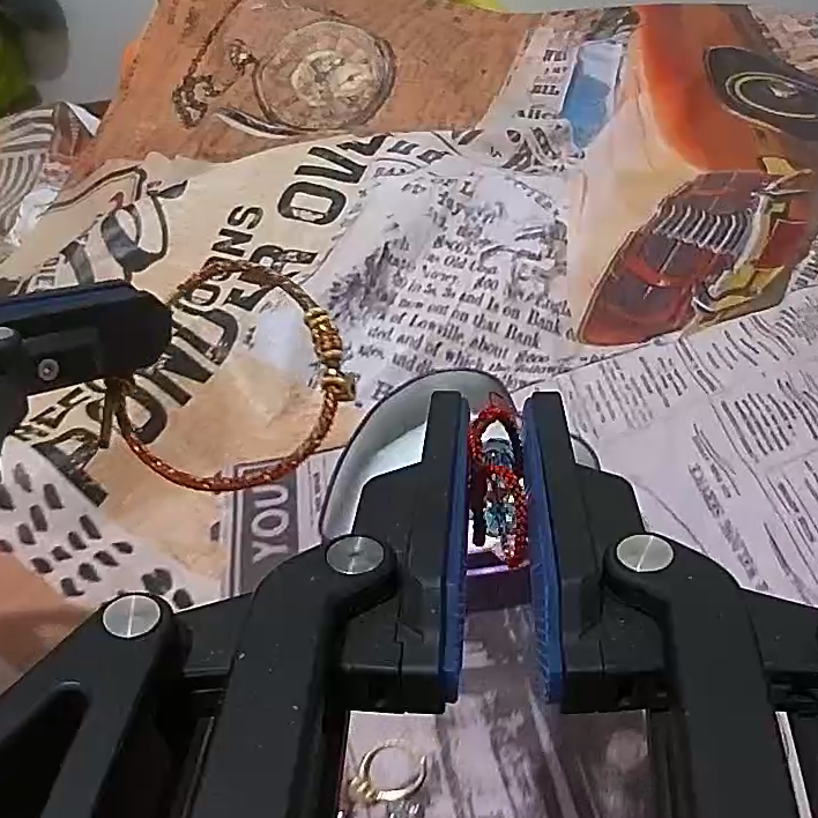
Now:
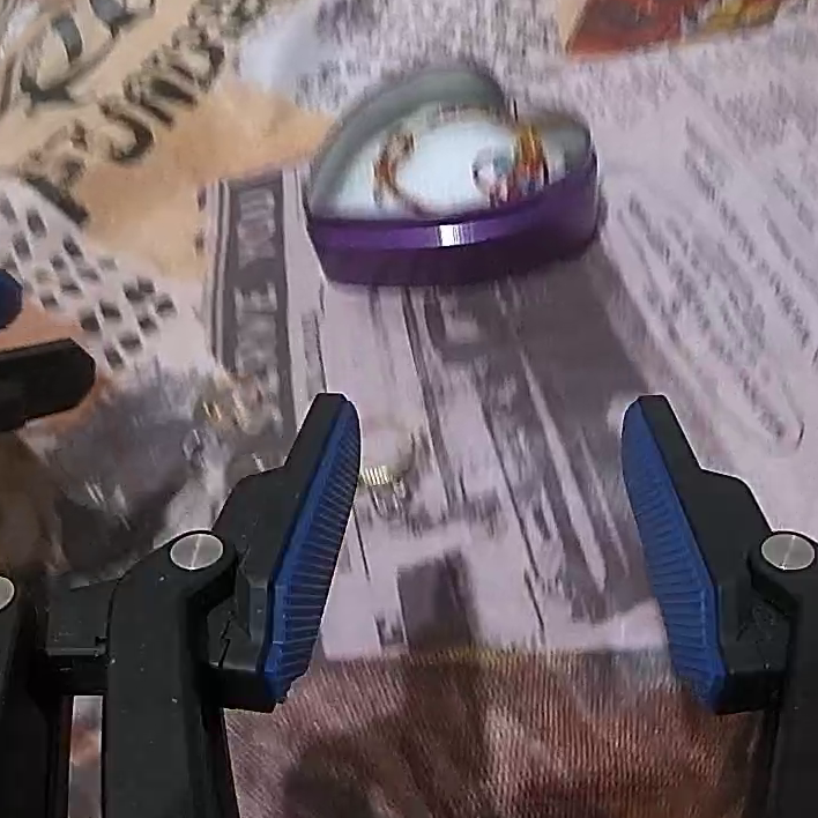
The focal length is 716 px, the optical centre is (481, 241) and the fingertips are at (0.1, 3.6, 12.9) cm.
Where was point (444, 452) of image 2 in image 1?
[454, 777]
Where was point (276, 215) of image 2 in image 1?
[290, 510]
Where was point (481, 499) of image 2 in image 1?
out of view
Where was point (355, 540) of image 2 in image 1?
out of view
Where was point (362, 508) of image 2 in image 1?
out of view
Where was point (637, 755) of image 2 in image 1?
out of view
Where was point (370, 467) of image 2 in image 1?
[384, 784]
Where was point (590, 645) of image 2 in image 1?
out of view
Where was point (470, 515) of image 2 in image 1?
out of view
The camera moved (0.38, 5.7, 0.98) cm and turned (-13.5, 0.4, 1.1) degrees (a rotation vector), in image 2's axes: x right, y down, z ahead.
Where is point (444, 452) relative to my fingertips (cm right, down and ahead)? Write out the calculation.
Match in image 1: (454, 777)
Lens distortion: too large to triangulate
Estimated depth ~ 19.1 cm
Right of the camera ~ -1.0 cm
Down from the camera ~ 5.8 cm
From the fingertips = (right, down, depth) - fingertips = (-1.0, 5.8, 19.1) - (0.1, 3.6, 12.9) = (-1.1, 2.2, 6.2) cm
Between the fingers? no
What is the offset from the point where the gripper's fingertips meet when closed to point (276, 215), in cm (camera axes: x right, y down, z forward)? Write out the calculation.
Match in image 1: (290, 510)
Lens distortion: too large to triangulate
Estimated depth ~ 28.1 cm
Right of the camera ~ -8.3 cm
Down from the camera ~ -1.0 cm
From the fingertips = (right, down, depth) - fingertips = (-8.3, -1.0, 28.1) - (0.1, 3.6, 12.9) = (-8.4, -4.6, 15.2) cm
Between the fingers? no
